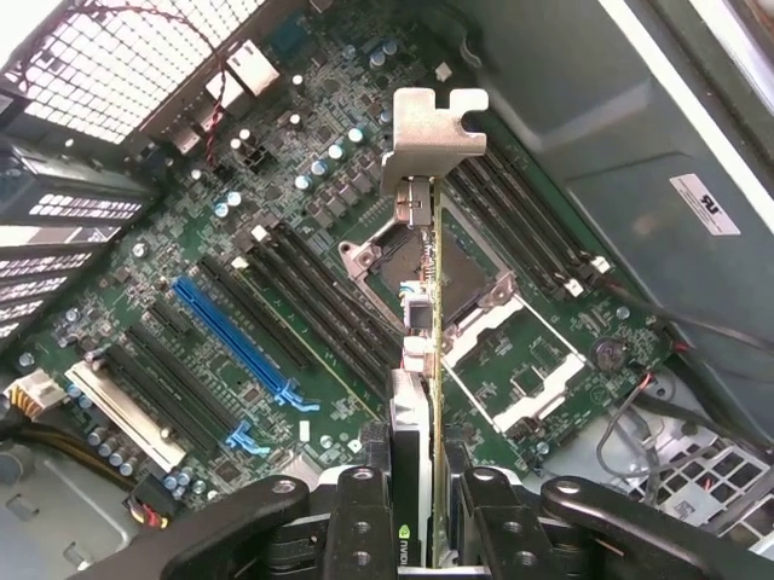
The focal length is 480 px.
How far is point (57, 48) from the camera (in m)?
0.16
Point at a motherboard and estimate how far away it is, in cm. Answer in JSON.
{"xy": [246, 317], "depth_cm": 28.5}
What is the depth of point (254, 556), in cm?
9.3
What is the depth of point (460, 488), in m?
0.11
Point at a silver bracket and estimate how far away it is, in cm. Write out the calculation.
Pixel: (431, 139)
Edges: (393, 141), (486, 141)
Apparent size = 486 - 393 = 93 px
Physical size: about 2.4 cm
Depth = focal length * physical size / apparent size = 480 * 2.4 / 93 = 12.4 cm
